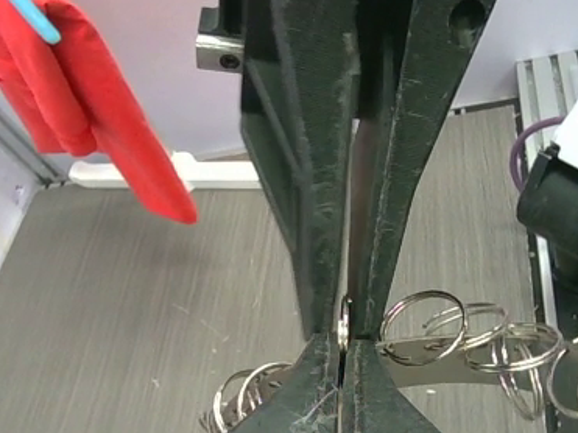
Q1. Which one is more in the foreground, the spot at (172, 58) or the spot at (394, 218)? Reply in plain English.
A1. The spot at (394, 218) sits closer.

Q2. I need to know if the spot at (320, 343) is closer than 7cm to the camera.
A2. No

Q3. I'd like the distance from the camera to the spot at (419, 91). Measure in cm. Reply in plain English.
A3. About 13.5cm.

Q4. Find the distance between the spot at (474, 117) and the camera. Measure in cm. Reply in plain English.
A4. 72.0cm from the camera.

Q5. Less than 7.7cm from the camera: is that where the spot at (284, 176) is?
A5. No

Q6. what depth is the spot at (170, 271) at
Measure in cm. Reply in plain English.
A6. About 74.8cm from the camera.

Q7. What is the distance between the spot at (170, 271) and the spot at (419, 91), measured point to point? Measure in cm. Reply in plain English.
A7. Around 64.3cm, point to point.

